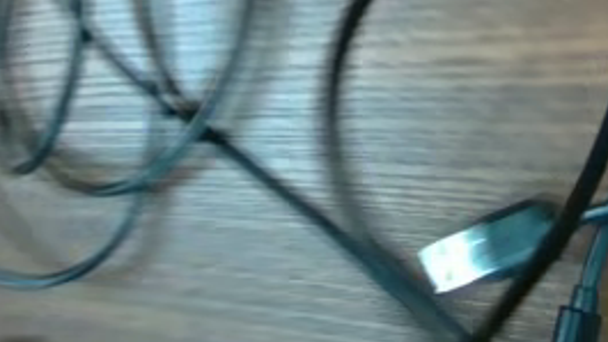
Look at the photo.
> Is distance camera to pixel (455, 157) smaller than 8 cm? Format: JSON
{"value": false}
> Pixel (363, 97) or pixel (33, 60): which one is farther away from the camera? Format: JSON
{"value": "pixel (33, 60)"}
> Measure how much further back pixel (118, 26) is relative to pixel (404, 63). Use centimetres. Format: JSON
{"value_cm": 4.3}
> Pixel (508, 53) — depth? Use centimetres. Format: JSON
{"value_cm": 16.3}
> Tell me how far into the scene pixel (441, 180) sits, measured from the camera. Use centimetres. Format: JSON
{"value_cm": 17.4}
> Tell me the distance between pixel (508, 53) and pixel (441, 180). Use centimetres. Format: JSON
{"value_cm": 3.3}
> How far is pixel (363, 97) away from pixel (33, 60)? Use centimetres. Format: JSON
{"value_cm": 11.6}
